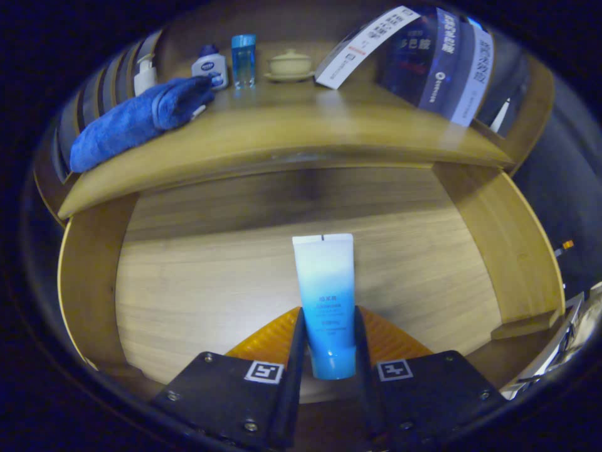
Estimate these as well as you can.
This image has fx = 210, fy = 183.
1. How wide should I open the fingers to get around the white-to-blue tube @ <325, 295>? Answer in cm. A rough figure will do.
Approximately 3 cm
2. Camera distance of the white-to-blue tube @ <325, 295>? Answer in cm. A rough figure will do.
Approximately 12 cm
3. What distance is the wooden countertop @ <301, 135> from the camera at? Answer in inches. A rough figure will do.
Approximately 5 in
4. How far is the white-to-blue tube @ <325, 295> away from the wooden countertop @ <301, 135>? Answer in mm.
Approximately 125 mm
